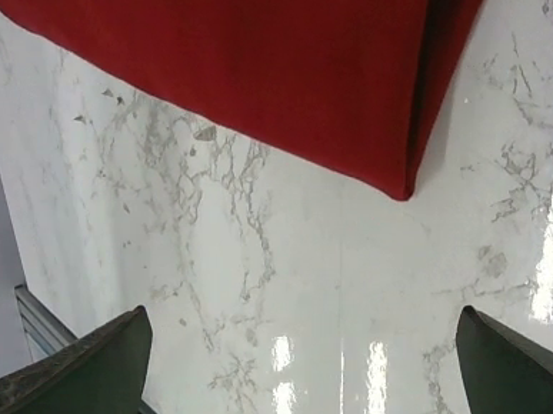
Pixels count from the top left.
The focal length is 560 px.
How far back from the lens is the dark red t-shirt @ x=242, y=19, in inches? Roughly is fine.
Approximately 9 inches.
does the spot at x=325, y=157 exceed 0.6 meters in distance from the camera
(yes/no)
No.
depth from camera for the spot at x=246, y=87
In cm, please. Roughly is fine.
Estimated at 24 centimeters.
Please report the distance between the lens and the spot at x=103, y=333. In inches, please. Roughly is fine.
5 inches from the camera.
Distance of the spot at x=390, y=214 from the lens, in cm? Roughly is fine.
I'd estimate 25 centimeters.
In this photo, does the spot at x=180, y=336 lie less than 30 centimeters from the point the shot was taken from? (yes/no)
No.
